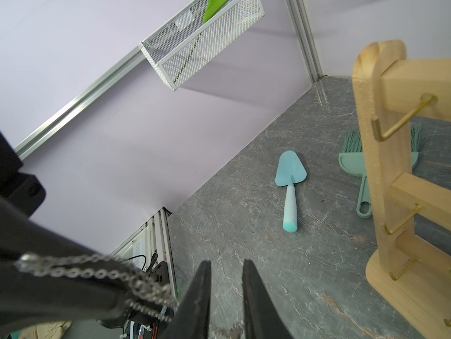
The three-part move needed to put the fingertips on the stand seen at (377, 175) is 11.5 centimeters to the right, 1.7 centimeters up and 6.3 centimeters forward.
